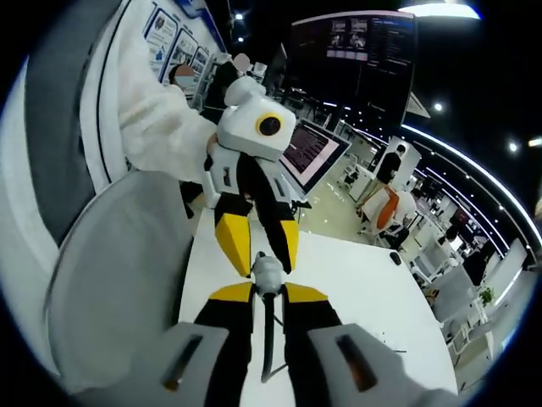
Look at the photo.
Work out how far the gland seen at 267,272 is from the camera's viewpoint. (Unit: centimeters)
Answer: around 12 cm
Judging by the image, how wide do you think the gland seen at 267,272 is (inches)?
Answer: around 1 in
